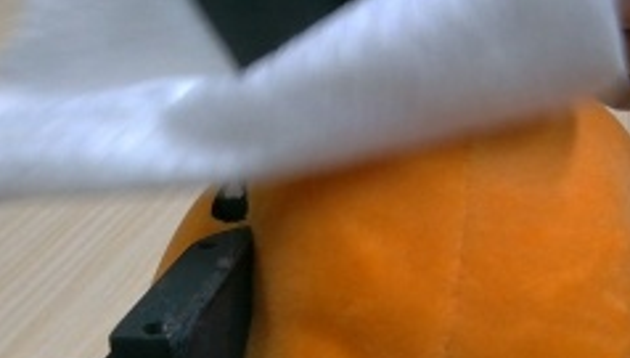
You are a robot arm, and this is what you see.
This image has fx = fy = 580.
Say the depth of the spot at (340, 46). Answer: Around 8.3cm
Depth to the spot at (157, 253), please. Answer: Around 24.6cm
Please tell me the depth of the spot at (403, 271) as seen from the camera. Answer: Around 7.4cm
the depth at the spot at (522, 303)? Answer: Around 7.1cm
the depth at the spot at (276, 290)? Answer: Around 8.3cm
